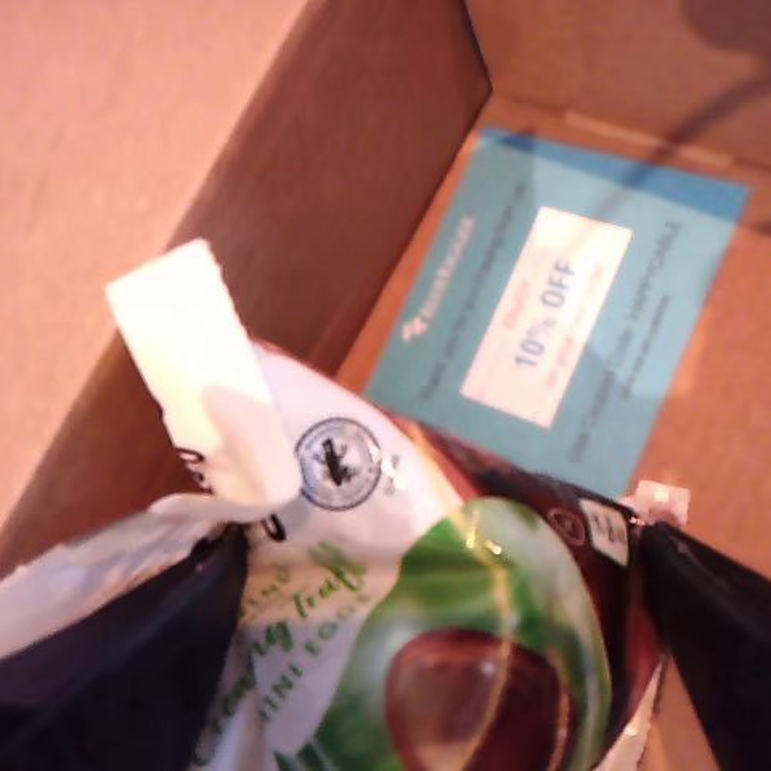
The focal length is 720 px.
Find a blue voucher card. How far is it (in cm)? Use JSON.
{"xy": [569, 320], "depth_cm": 15.6}
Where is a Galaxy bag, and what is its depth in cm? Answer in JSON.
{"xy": [375, 643], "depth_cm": 10.3}
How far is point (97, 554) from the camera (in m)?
0.096
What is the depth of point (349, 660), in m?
0.103
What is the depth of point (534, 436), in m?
0.153
